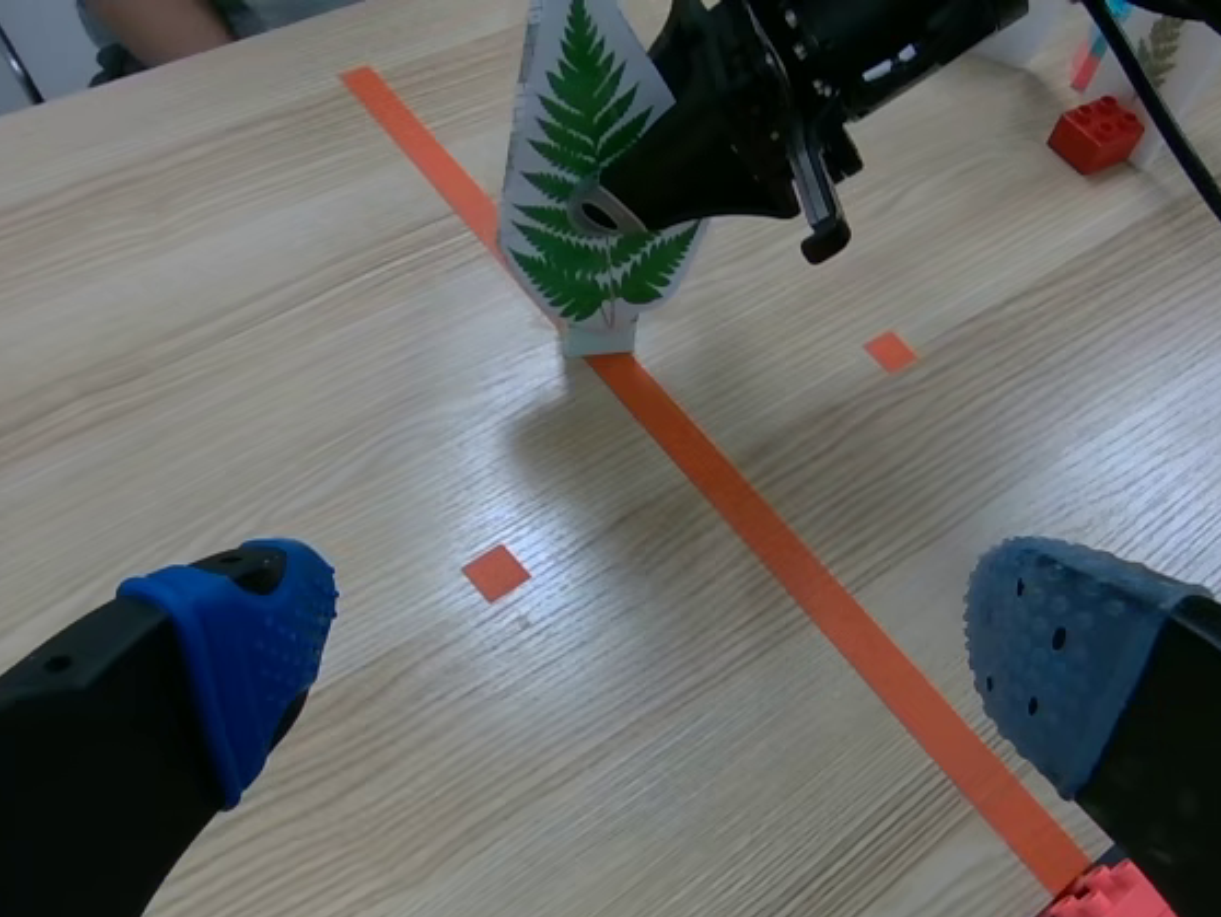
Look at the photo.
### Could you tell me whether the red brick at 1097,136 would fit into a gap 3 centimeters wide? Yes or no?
No

